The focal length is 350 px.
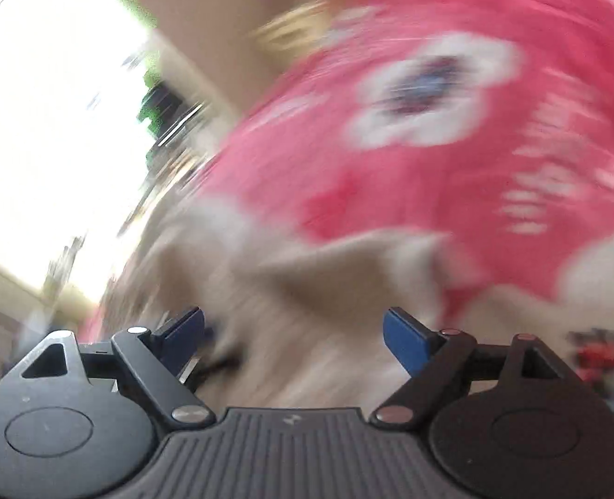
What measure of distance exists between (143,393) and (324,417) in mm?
39

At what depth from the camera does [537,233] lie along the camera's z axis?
0.663 feet

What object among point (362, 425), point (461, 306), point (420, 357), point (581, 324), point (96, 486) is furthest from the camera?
point (461, 306)

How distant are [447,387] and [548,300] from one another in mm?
157

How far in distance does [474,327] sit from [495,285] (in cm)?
3.2

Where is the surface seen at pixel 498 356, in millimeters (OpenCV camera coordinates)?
(54, 30, 84)

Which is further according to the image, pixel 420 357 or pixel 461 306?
pixel 461 306

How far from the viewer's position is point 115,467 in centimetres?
4.0

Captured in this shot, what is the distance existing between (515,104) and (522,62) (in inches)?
3.07

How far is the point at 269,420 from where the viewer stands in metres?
0.06

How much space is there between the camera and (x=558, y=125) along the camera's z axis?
0.22m

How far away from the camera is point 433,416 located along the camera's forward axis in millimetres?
63

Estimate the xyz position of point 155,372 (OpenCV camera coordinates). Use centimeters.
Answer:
(-3.5, 2.9, 7.2)

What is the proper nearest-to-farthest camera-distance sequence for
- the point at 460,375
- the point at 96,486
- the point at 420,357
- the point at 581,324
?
1. the point at 96,486
2. the point at 460,375
3. the point at 420,357
4. the point at 581,324

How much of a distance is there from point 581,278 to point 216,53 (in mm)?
1710

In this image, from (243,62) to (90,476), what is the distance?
69.35 inches

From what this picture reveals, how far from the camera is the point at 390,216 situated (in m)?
0.32

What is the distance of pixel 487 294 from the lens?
20.9 centimetres

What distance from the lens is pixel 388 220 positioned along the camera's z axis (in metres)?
0.32

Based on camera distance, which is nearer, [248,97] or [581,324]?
[581,324]

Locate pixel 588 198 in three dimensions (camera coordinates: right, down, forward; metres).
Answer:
(0.195, -0.035, 0.179)

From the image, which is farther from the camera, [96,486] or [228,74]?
[228,74]

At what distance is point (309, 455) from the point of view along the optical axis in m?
0.05
